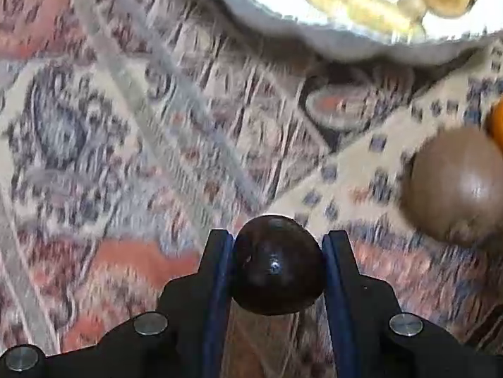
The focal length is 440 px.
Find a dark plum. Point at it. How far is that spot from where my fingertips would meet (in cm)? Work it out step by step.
Where the fingertips would meet: at (276, 245), depth ~ 13.1 cm
Dark plum: at (277, 265), depth ~ 10.6 cm
Forward = object depth - fingertip depth = 10.6 - 13.1 = -2.5 cm
Right of the fingertips ~ 0.0 cm
Down from the fingertips ~ -0.1 cm
Total distance = sqrt(forward**2 + right**2 + down**2) = sqrt((-2.5)**2 + 0.0**2 + (-0.1)**2) = 2.5 cm
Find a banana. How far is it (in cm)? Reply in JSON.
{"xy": [357, 3], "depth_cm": 27.4}
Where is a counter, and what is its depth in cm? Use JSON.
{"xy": [113, 92], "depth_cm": 25.7}
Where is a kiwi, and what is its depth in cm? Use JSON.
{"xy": [459, 194], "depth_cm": 19.5}
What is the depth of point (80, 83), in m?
0.257
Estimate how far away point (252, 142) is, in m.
0.248
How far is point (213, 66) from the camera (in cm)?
27.6
